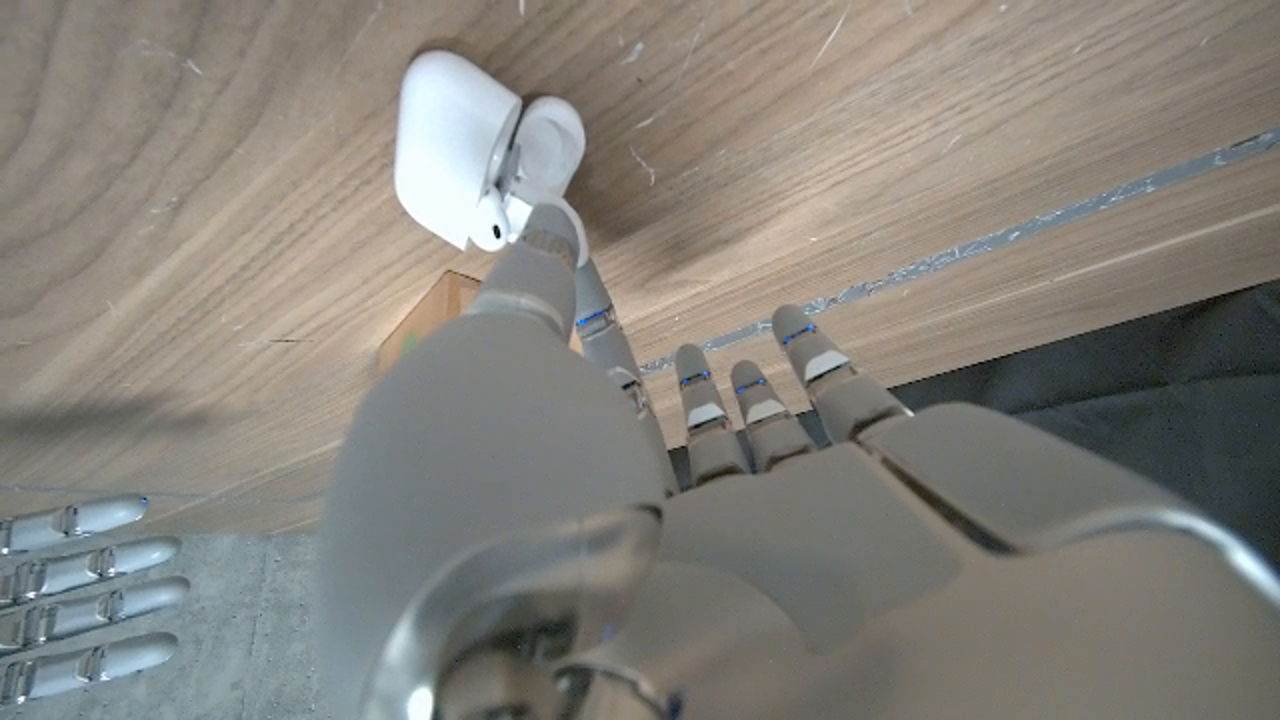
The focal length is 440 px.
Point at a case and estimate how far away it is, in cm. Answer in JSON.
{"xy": [459, 149], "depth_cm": 13.5}
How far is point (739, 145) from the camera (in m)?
0.17
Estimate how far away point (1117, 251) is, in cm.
29.4
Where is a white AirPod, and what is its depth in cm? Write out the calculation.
Location: (493, 217)
Edge pixels: (442, 237), (505, 88)
Apparent size = √((505 - 442)² + (237 - 88)²) = 162 px
Real size ≈ 5.2 cm
Distance from the camera = focal length × real size / apparent size = 440 × 5.2 / 162 = 14.1 cm
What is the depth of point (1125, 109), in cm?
18.6
